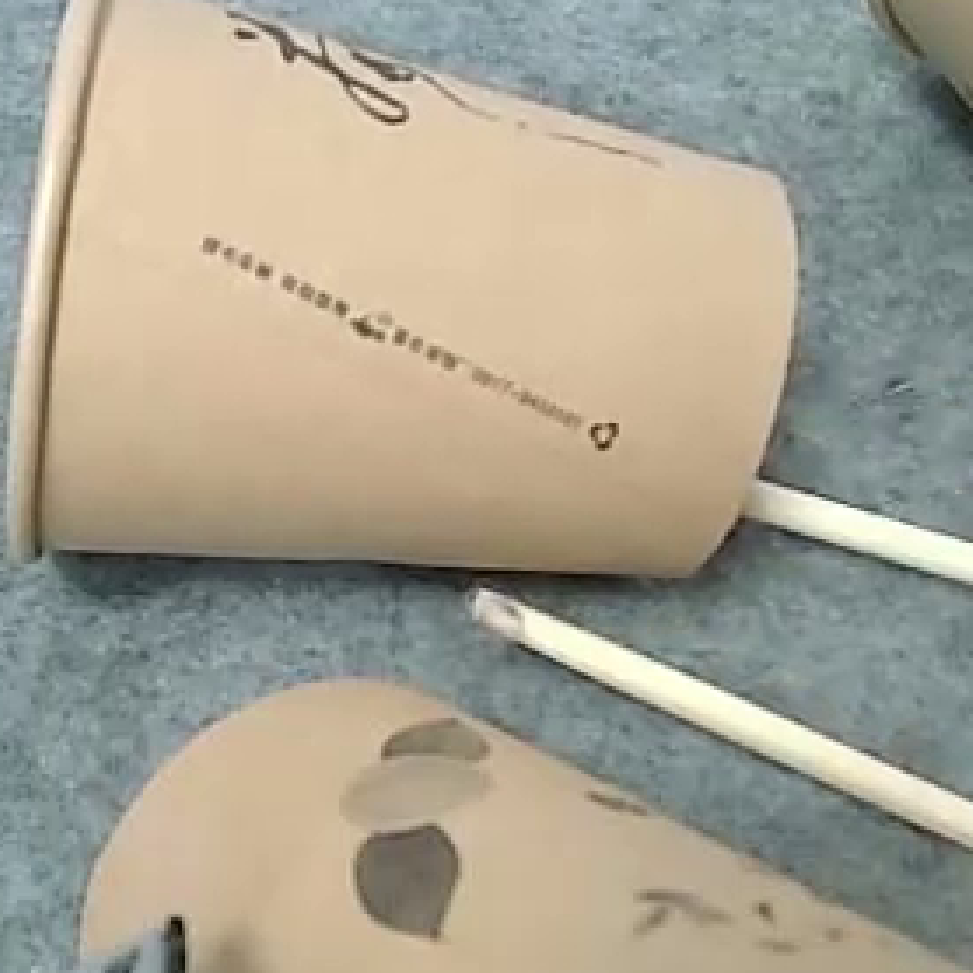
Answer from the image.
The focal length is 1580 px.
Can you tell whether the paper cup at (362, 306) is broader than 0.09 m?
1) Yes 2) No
2
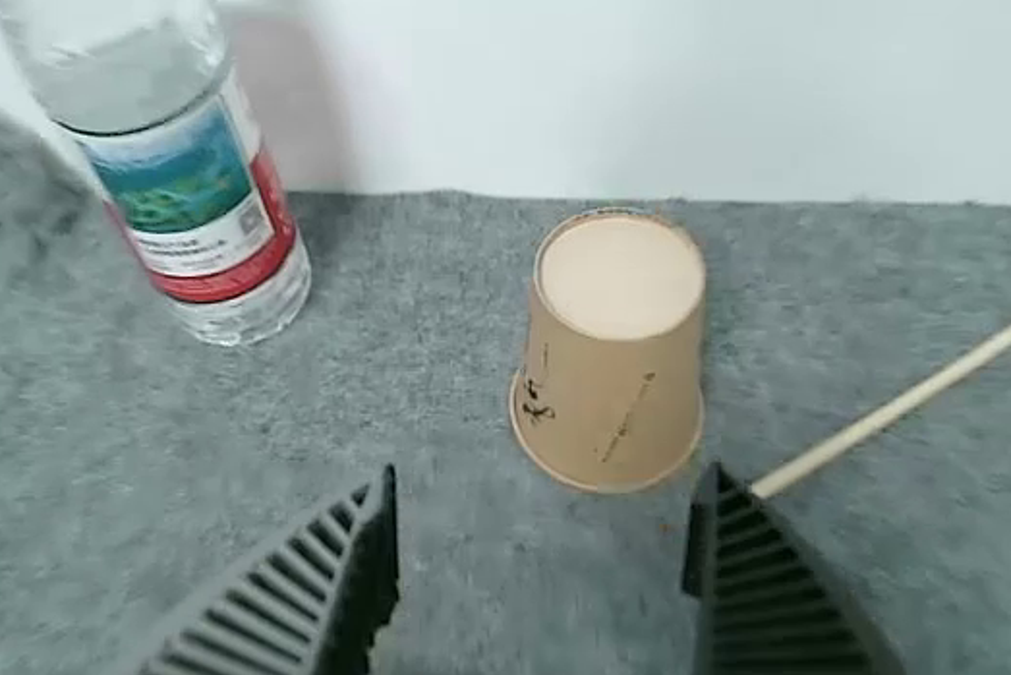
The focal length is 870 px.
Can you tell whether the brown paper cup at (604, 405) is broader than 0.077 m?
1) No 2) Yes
1
